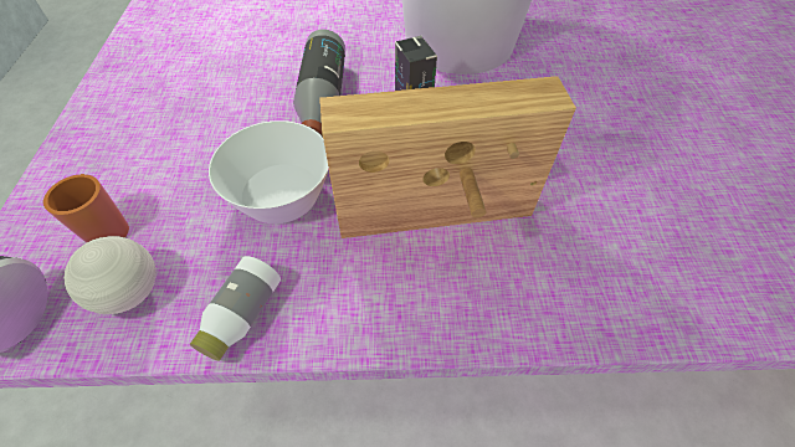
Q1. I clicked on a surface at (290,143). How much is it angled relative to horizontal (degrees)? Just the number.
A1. 69

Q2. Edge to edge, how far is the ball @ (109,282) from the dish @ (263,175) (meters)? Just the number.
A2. 0.09

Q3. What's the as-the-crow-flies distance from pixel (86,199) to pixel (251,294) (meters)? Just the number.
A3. 0.23

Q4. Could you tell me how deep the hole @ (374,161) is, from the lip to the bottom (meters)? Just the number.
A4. 0.01

